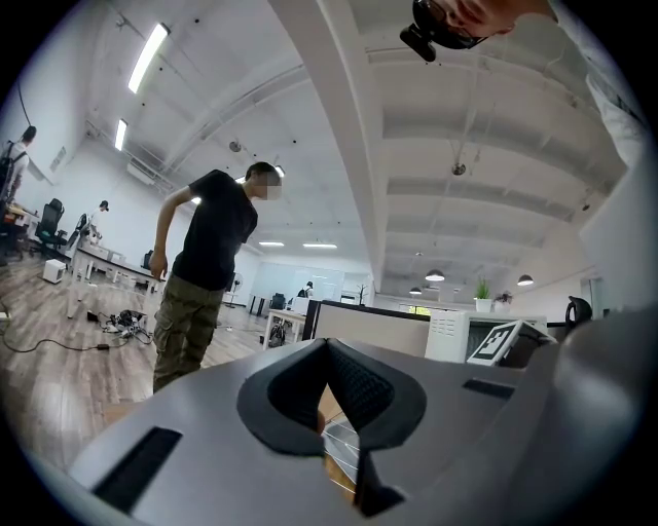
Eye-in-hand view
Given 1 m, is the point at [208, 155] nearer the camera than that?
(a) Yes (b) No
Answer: (b)
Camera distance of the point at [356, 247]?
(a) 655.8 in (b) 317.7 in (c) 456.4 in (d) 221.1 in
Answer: (d)
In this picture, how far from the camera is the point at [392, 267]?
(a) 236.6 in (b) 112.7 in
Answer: (a)
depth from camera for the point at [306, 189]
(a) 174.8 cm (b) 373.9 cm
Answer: (b)
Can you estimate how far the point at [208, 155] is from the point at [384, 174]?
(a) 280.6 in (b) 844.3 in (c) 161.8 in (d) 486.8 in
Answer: (c)
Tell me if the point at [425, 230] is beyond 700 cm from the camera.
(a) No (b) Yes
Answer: (a)
